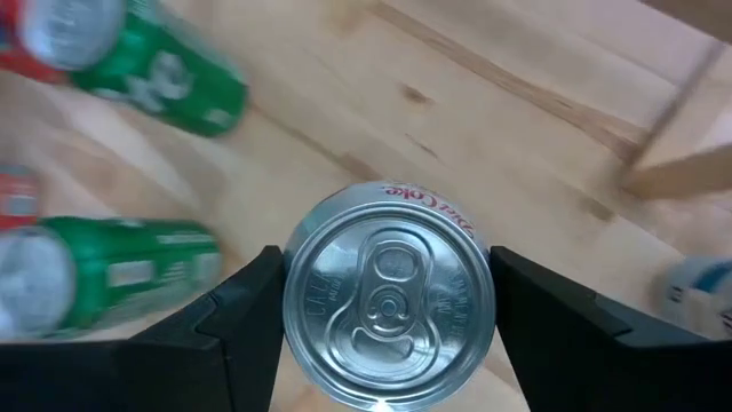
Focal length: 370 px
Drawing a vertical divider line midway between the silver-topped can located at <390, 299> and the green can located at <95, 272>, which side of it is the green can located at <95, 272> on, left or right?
left
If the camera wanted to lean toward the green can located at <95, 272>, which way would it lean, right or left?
left
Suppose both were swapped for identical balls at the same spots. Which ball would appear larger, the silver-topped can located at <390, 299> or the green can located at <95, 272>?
the silver-topped can
